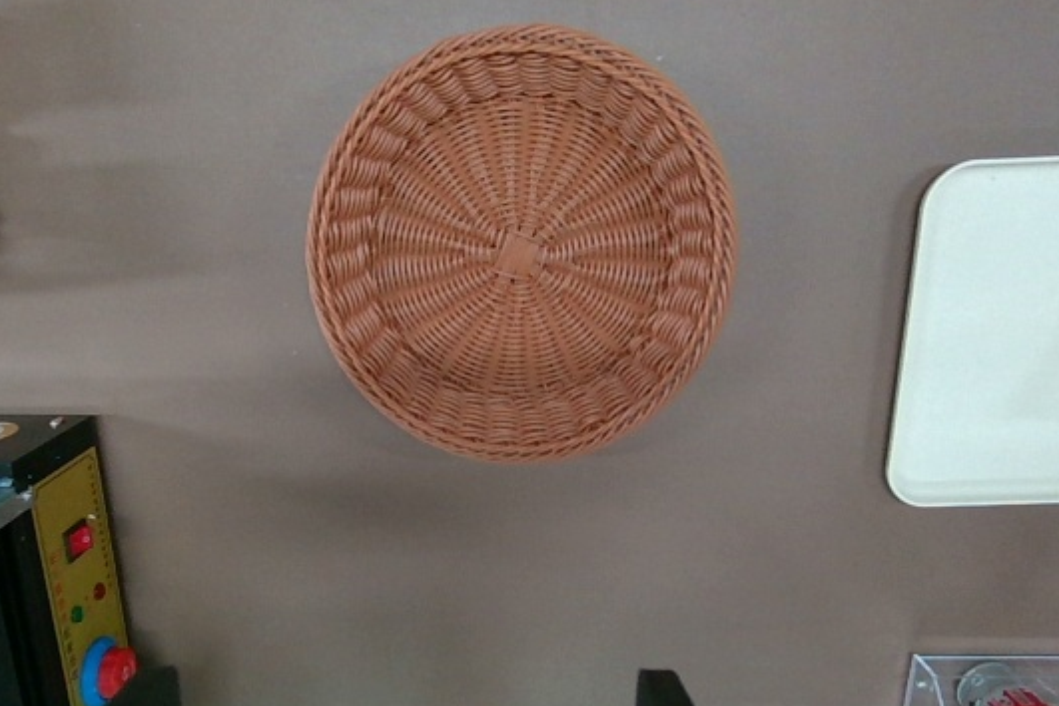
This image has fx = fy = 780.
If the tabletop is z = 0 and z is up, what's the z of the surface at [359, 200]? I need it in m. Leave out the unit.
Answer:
0.031
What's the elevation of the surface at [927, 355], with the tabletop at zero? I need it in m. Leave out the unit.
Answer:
0.000
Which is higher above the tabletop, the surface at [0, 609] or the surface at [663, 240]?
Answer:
surface at [0, 609]
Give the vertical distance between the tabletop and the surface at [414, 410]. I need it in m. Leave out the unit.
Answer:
0.045
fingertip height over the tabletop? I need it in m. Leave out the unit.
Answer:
0.458
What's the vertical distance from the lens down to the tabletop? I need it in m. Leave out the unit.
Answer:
0.597
